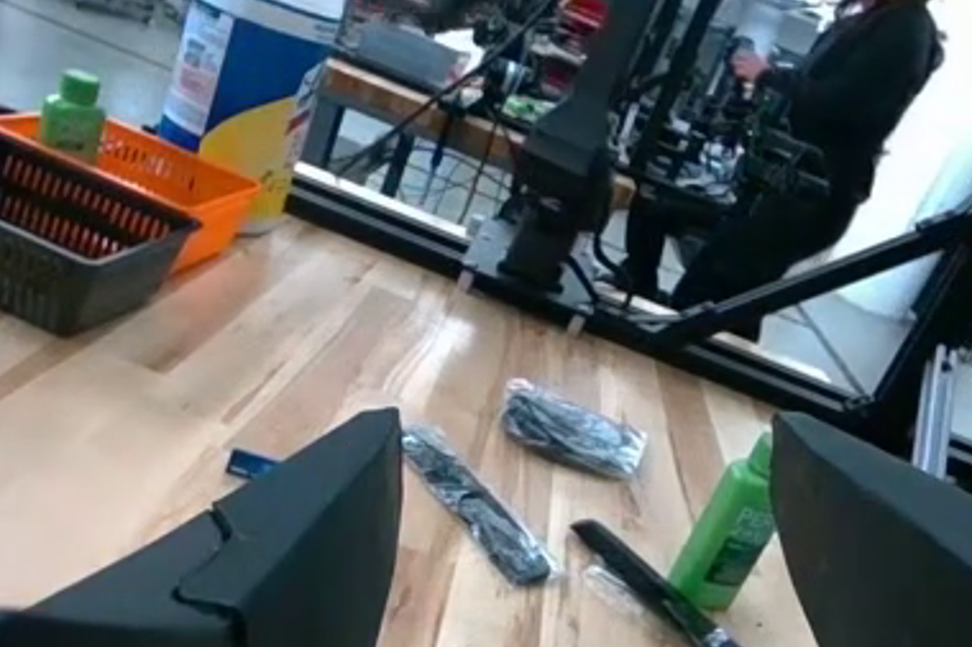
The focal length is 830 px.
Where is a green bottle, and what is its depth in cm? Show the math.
Location: (72, 106)
Opposite edges: (64, 148), (88, 76)
Apparent size = √((88 - 64)² + (148 - 76)²) = 76 px
Real size ≈ 5.0 cm
Distance = focal length × real size / apparent size = 830 × 5.0 / 76 = 54.6 cm
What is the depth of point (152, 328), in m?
0.49
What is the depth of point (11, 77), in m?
3.27
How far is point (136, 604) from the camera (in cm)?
6.0
